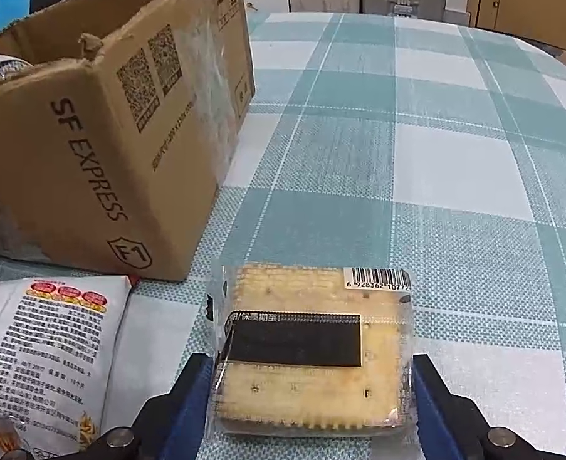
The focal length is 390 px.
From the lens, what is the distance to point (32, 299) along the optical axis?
0.392 ft

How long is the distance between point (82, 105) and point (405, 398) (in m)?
0.127

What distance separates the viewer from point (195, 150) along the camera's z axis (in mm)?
161

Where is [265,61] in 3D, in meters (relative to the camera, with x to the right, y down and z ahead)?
(-0.017, -0.150, 0.319)

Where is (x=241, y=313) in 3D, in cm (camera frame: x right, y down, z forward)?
(-1.4, 2.7, 12.2)

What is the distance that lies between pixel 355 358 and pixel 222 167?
12.9 centimetres

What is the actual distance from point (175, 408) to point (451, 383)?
9.5 cm

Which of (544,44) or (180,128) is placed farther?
(544,44)

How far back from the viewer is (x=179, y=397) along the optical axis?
0.085 m

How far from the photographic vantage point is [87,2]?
21.0cm

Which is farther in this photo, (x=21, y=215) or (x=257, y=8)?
(x=257, y=8)

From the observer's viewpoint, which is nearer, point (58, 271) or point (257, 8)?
point (58, 271)

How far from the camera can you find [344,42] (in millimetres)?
345

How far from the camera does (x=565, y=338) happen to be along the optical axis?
124mm

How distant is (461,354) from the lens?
0.127m

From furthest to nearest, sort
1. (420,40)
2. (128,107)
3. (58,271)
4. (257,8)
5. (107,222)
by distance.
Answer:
(257,8) > (420,40) > (58,271) > (107,222) > (128,107)

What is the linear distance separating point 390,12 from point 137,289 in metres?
1.840

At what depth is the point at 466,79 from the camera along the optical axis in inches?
11.06

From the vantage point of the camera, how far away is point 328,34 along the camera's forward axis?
1.188 ft

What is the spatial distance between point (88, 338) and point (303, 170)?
13.8cm

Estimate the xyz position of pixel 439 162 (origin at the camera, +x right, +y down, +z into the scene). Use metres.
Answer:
(0.089, -0.040, 0.205)

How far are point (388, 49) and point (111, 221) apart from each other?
0.305m

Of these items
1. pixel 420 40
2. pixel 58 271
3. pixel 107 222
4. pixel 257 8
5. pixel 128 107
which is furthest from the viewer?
pixel 257 8
